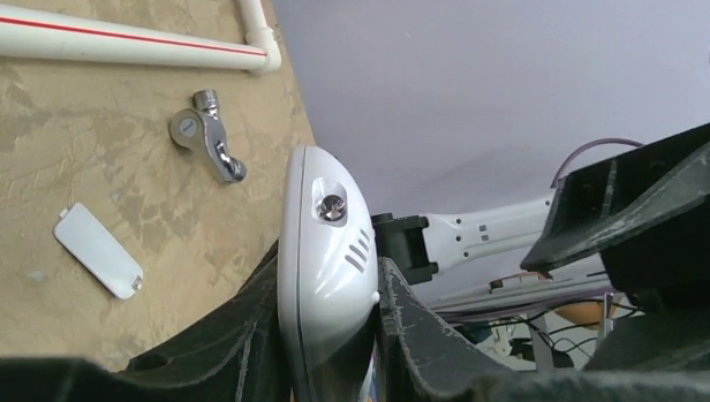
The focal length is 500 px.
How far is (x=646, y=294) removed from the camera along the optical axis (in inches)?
8.30

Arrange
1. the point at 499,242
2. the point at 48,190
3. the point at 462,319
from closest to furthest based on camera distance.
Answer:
the point at 48,190
the point at 499,242
the point at 462,319

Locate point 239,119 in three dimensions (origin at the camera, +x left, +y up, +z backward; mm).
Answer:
(119, 84, -506)

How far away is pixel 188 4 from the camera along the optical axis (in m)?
0.453

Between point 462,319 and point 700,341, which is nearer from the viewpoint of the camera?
point 700,341

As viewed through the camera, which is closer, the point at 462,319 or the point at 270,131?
the point at 270,131

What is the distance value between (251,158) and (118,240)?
224mm

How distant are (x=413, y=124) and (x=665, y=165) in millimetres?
587

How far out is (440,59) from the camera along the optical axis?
0.732 m

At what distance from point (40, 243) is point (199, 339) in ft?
0.703

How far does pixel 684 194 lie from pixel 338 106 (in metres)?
0.643

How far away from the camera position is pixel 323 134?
2.619ft

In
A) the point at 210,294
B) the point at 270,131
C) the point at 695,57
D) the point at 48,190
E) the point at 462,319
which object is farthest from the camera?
the point at 462,319

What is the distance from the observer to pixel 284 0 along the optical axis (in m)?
0.733

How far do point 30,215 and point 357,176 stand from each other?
59.3 cm

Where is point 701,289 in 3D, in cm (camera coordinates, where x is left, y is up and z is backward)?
(-14.4, -3.7, -20.2)

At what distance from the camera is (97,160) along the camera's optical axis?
303mm

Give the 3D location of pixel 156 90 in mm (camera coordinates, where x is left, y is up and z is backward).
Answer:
(151, 84, -375)

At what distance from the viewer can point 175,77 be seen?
40.5 centimetres

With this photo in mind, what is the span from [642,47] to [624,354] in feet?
2.166

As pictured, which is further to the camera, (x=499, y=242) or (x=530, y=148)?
(x=530, y=148)

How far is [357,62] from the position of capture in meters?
0.751

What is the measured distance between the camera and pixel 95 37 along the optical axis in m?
0.286
